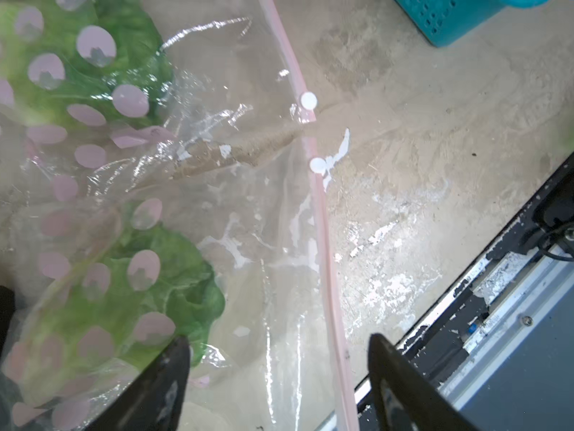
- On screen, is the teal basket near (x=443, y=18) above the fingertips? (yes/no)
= Yes.
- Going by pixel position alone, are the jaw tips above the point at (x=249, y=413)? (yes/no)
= Yes.
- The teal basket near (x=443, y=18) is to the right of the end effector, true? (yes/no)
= Yes.
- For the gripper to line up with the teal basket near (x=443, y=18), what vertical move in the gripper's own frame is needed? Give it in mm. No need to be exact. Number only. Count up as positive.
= 142
